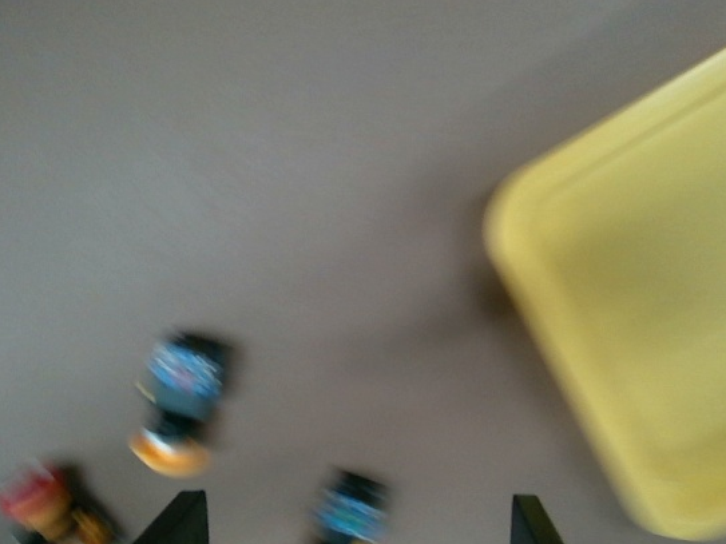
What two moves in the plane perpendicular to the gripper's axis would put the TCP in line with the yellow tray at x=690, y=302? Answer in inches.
right: 7.4 inches, then up: 2.0 inches
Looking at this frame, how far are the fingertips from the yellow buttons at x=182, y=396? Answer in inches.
roughly 7.7 inches
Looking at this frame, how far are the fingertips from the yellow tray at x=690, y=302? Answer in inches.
roughly 9.7 inches
